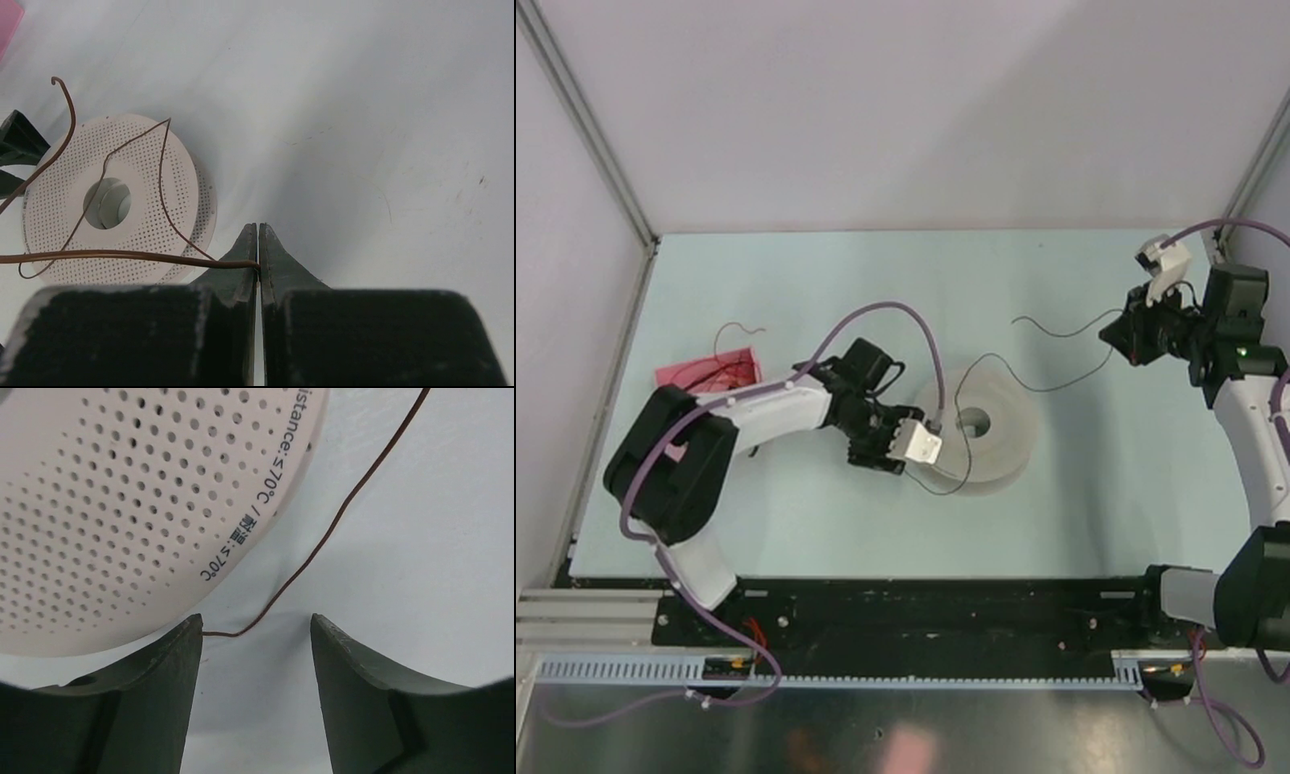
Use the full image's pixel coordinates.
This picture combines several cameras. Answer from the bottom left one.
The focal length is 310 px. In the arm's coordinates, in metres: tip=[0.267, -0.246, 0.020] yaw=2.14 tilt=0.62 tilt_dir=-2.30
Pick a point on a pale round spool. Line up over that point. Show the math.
Pale round spool: at (121, 509)
Where the gripper would land: (257, 611)
Error right in the picture ~ -0.023 m
Error up in the picture ~ 0.054 m
Picture right, in the arm's axes = (cos(yaw), sin(yaw)) = (cos(2.14), sin(2.14)) = (-0.539, 0.842)
Picture up, in the arm's axes = (-sin(yaw), cos(yaw)) = (-0.842, -0.539)
Move = error right * picture right + error up * picture up = -0.023 * (-0.539, 0.842) + 0.054 * (-0.842, -0.539) = (-0.033, -0.048) m
Target = tip + move = (0.267, -0.246) + (-0.033, -0.048) = (0.234, -0.294) m
Length of the move = sqrt((-0.033)**2 + (-0.048)**2) = 0.058 m
Lined up before the move (within 0.02 m)? 0.058 >= 0.02, so no
